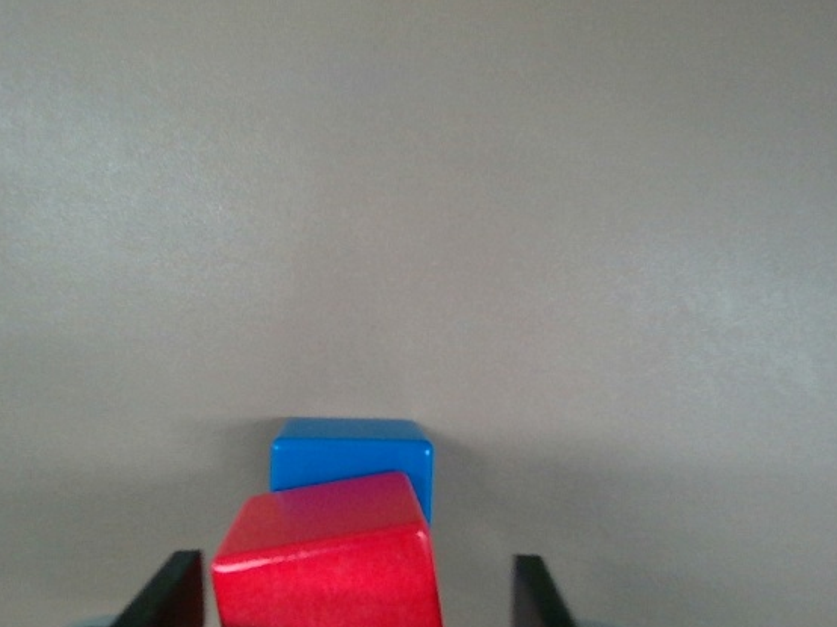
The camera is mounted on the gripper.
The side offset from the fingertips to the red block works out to 0.5 cm to the left.
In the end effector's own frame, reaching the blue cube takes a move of 0.4 cm to the left, 2.8 cm up and 1.9 cm forward.
